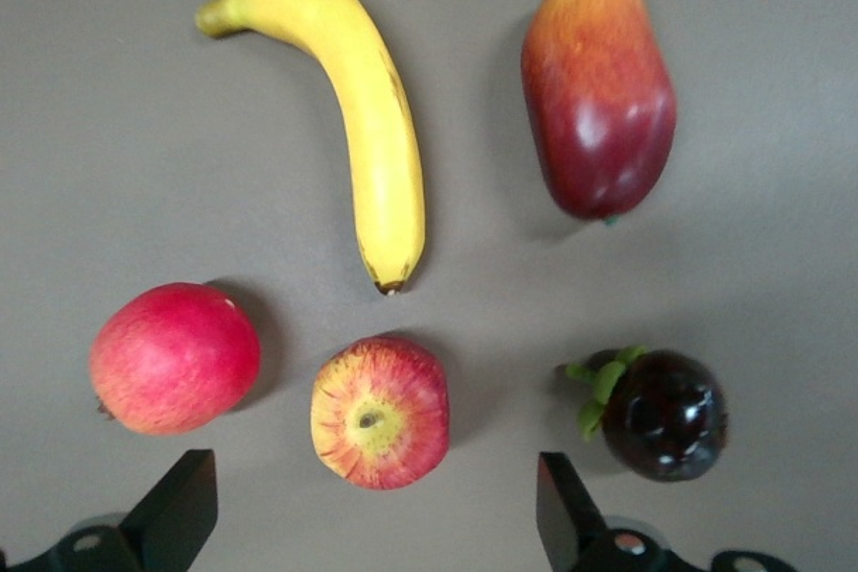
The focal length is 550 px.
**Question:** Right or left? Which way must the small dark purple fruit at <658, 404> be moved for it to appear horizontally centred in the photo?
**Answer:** Left

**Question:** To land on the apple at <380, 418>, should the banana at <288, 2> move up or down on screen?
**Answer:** Down

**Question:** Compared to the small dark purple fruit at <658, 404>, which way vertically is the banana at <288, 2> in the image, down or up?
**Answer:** Up

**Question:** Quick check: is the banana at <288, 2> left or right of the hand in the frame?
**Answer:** Left

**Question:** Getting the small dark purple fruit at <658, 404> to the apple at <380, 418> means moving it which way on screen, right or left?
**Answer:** Left

